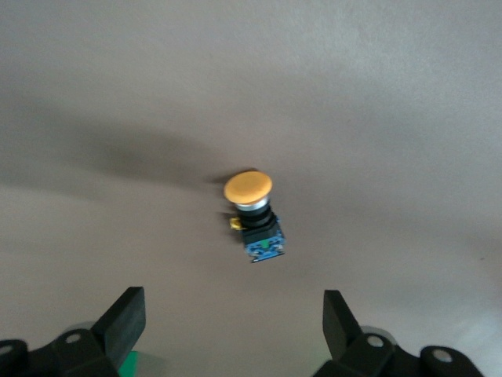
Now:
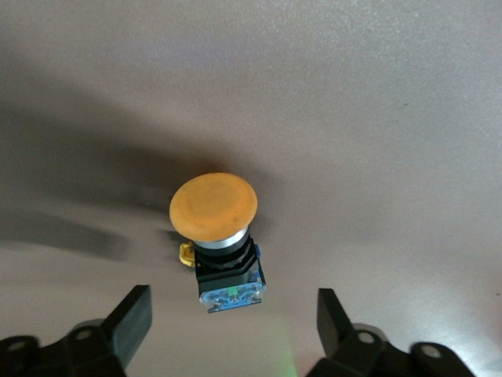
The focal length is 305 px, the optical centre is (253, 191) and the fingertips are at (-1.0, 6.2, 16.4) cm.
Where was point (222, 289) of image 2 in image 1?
[258, 242]
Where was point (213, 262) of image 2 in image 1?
[250, 221]
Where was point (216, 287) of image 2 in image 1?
[253, 240]
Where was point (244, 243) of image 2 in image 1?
[266, 209]
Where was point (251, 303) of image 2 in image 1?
[278, 254]
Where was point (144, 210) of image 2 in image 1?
[208, 199]
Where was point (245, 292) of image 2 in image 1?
[272, 245]
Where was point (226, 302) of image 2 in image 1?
[262, 254]
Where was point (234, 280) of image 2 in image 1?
[264, 235]
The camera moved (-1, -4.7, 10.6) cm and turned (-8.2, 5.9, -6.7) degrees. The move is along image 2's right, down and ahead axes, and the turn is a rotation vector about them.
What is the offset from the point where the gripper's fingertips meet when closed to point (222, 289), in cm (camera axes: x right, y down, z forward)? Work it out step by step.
In image 1: (258, 242)
Lens distortion: small
Without the rotation = (258, 242) rotated by (8.2, -5.9, 6.7) degrees = (223, 196)
Disparity in y = 196 − 289 = -93 px
Pixels from centre = 196 − 191 = 5 px
Depth = (focal length × move down − pixels from centre × move ahead) ÷ disparity = (305 × (-4.7) − 5 × 10.6) ÷ (-93) = (-1433.5 − 53) ÷ (-93) = -1486.5 ÷ (-93) = 16.0 cm
Right of the camera = (x − centre x) × depth ÷ focal length = (222 − 253) × 16.0 ÷ 305 = -1.6 cm
Down from the camera = (y − centre y) × depth ÷ focal length = (289 − 191) × 16.0 ÷ 305 = 5.1 cm
From the fingertips = (right, down, depth) − fingertips = (-1.6, 5.1, 16.0) − (-1.0, 6.2, 16.4) = (-0.6, -1.1, -0.4) cm
Between the fingers? maybe
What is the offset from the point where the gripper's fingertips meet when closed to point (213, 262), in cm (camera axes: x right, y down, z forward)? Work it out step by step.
In image 1: (250, 221)
Lens distortion: small
Without the rotation = (250, 221) rotated by (8.2, -5.9, 6.7) degrees = (218, 175)
Disparity in y = 175 − 262 = -87 px
Pixels from centre = 175 − 191 = -16 px
Depth = (focal length × move down − pixels from centre × move ahead) ÷ disparity = (305 × (-4.7) − (-16) × 10.6) ÷ (-87) = (-1433.5 − (-169.6)) ÷ (-87) = -1263.9 ÷ (-87) = 14.5 cm
Right of the camera = (x − centre x) × depth ÷ focal length = (213 − 253) × 14.5 ÷ 305 = -1.9 cm
Down from the camera = (y − centre y) × depth ÷ focal length = (262 − 191) × 14.5 ÷ 305 = 3.4 cm
From the fingertips = (right, down, depth) − fingertips = (-1.9, 3.4, 14.5) − (-1.0, 6.2, 16.4) = (-0.9, -2.8, -1.9) cm
Between the fingers? no
